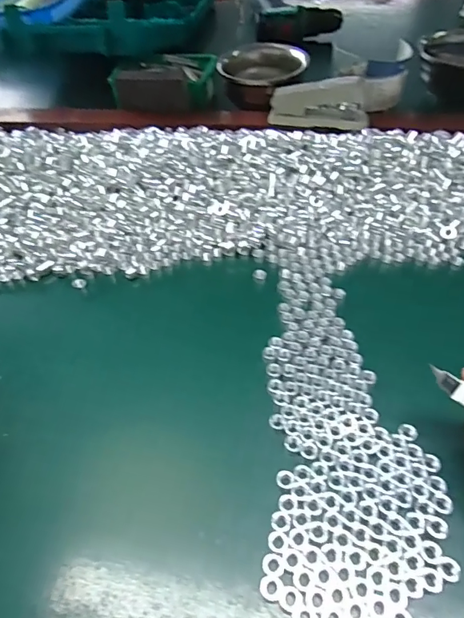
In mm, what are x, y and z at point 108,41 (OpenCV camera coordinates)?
(-183, -398, 671)

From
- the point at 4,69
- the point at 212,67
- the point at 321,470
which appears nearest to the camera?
the point at 321,470

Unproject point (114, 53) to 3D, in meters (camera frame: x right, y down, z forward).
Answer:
(-0.178, -0.388, 0.683)

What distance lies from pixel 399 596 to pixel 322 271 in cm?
27.2

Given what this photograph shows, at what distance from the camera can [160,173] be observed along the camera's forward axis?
50.4 cm

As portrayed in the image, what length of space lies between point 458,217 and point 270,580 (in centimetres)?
38.7

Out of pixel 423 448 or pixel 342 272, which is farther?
pixel 342 272

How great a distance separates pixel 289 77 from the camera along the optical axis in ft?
2.07

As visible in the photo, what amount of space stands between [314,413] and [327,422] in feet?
0.04

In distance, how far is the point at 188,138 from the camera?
1.687 ft

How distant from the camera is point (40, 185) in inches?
19.98

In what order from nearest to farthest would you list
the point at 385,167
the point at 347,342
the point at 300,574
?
the point at 300,574 → the point at 347,342 → the point at 385,167

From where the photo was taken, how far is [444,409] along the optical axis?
0.34 m

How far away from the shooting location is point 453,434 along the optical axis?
321 mm

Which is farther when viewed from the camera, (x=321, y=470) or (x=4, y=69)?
(x=4, y=69)

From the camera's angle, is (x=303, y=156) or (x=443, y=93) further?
(x=443, y=93)

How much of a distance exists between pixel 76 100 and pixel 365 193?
0.57 meters

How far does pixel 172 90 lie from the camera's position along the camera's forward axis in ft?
2.07

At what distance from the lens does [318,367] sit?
1.209ft

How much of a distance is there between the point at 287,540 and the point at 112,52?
0.70m

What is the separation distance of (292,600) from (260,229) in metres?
0.33

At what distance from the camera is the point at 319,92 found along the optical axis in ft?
1.88

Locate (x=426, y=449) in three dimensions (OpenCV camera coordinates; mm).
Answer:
(137, 99, 319)
